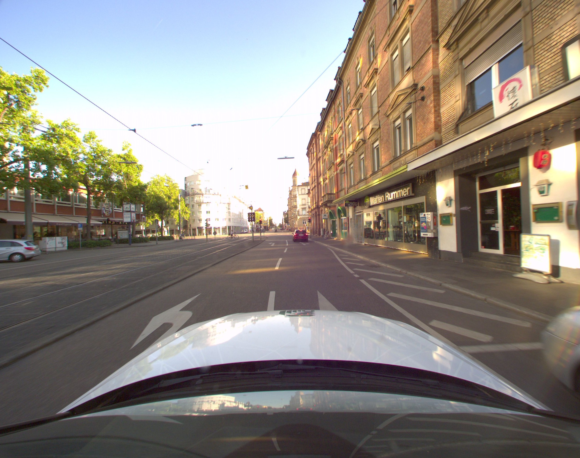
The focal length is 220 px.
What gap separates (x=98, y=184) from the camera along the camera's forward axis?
2658 cm

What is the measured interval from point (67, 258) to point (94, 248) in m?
9.37

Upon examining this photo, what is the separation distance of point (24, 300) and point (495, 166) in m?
13.3

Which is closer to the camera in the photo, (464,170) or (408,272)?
(408,272)

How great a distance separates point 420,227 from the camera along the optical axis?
9.38 m

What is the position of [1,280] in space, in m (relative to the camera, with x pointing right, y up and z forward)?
(-10.28, -1.85, 7.63)

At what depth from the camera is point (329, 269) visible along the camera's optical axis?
312 inches

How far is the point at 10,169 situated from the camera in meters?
17.8

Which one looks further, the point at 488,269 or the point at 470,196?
the point at 470,196

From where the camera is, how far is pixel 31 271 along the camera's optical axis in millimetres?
10092

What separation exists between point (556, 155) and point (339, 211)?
18.2 metres

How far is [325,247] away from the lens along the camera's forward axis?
1795 cm

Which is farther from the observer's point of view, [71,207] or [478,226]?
[71,207]

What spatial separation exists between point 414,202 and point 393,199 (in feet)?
5.39

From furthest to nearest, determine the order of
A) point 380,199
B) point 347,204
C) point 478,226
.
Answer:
1. point 347,204
2. point 380,199
3. point 478,226

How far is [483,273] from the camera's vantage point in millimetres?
6186

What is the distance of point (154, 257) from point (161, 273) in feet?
20.5

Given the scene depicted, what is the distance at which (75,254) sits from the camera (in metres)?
20.3

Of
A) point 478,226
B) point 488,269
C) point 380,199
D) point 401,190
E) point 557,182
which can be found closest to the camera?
point 557,182

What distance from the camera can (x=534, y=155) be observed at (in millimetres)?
5345

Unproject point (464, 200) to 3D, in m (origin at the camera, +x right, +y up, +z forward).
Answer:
(6.20, 0.97, 7.90)

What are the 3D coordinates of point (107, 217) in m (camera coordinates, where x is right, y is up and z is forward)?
(-29.33, 1.64, 34.16)

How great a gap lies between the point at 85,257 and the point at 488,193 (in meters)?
26.0
